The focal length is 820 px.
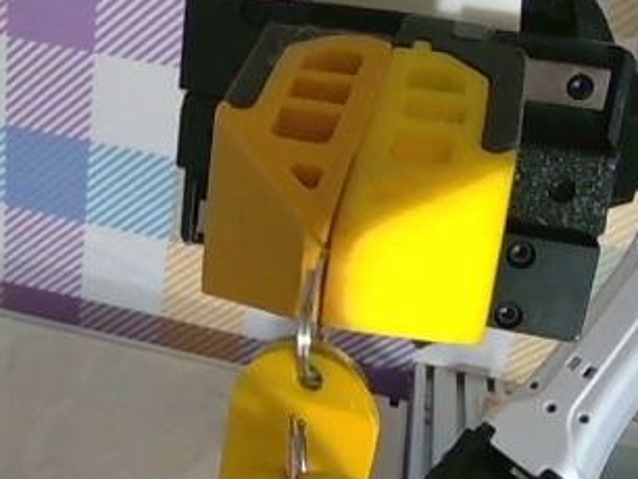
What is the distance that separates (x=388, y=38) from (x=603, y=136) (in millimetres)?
54

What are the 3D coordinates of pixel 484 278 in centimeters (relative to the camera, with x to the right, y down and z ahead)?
(2.6, 0.6, 12.9)

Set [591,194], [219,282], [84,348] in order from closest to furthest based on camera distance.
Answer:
[219,282] → [591,194] → [84,348]

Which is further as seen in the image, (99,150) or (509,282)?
(99,150)

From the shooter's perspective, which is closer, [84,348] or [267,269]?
[267,269]

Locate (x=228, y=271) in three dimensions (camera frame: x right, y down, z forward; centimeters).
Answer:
(-1.5, 0.5, 13.2)

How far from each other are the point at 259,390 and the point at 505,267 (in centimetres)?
9.2

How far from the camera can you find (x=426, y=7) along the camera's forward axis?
0.19 metres

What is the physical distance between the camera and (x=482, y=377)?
2.710 ft

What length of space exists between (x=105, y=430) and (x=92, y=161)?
272 millimetres

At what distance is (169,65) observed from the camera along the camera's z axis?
748 mm

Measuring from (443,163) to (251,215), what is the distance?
0.03 metres

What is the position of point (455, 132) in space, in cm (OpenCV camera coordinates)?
(2.2, -1.8, 13.4)

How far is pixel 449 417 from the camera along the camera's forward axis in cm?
75.6

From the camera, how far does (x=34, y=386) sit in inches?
27.52

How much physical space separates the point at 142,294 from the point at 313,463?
0.76m

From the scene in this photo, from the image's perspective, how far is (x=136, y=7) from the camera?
28.74 inches

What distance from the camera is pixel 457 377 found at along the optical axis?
81.9 cm

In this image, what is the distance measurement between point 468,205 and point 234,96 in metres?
0.04

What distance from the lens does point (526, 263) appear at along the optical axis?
0.19 metres

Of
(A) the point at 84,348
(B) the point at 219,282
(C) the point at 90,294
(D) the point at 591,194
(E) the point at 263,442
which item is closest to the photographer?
(E) the point at 263,442

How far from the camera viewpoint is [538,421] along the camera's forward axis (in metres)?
0.47
